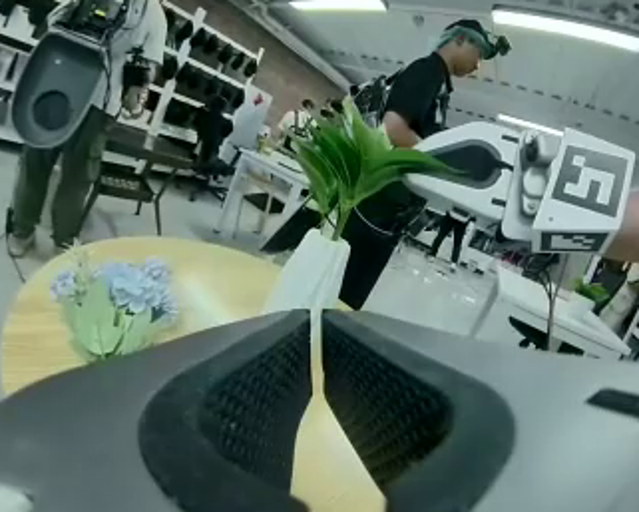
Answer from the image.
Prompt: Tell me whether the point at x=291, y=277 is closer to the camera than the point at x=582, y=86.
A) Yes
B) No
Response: A

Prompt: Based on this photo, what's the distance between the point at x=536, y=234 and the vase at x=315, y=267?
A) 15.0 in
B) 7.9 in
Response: B

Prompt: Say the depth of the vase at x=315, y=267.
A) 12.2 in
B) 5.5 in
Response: A

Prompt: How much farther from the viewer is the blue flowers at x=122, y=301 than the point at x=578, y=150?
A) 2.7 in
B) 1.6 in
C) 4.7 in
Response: C

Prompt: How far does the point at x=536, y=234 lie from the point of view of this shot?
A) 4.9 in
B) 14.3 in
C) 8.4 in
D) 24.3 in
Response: C

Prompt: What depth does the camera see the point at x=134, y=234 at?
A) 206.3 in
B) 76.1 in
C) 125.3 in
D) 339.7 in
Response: B

